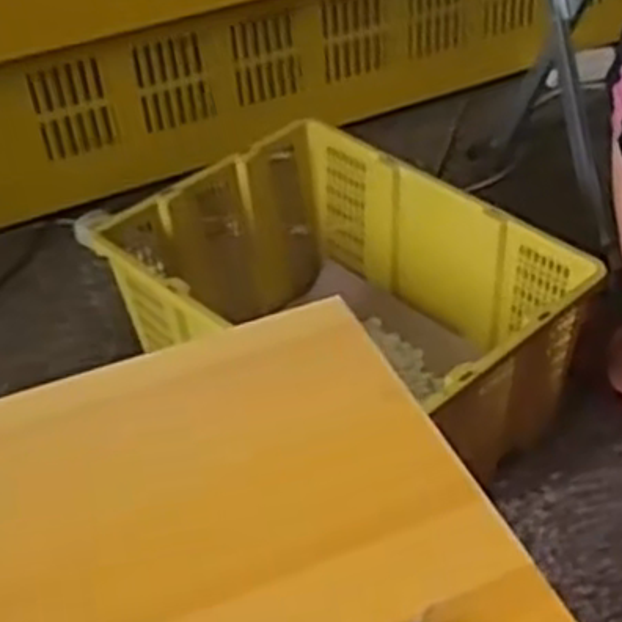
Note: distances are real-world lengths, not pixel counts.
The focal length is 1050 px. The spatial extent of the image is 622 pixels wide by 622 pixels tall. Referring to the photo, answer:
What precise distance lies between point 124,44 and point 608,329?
81.4cm

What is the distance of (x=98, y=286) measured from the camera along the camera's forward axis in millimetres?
1535

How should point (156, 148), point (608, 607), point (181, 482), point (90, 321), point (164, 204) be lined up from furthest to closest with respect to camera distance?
1. point (156, 148)
2. point (90, 321)
3. point (164, 204)
4. point (608, 607)
5. point (181, 482)

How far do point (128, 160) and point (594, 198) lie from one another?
71.3cm

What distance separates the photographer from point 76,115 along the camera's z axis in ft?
5.249

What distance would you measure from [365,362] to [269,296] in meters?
0.868

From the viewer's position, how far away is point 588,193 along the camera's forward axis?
1431 mm

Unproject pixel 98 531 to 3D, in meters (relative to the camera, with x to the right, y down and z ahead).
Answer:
(-0.113, 0.118, 0.565)

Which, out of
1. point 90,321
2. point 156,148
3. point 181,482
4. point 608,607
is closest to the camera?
point 181,482

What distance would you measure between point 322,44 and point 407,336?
586 millimetres

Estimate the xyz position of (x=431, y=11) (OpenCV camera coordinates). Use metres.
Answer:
(0.200, -0.495, 1.754)

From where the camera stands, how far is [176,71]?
5.402 ft

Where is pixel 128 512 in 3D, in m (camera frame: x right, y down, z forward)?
(-0.099, 0.110, 0.575)

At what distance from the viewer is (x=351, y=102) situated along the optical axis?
5.792 ft

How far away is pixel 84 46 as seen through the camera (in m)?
1.562

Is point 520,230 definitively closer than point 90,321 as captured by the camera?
Yes

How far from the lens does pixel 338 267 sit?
148.8cm

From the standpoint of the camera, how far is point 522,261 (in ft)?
3.953

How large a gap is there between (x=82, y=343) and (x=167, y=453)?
88.7cm

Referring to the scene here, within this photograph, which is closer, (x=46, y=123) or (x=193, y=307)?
(x=193, y=307)

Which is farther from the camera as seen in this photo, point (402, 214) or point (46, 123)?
point (46, 123)

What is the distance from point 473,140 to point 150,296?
768mm

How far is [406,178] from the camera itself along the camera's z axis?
130.9 cm
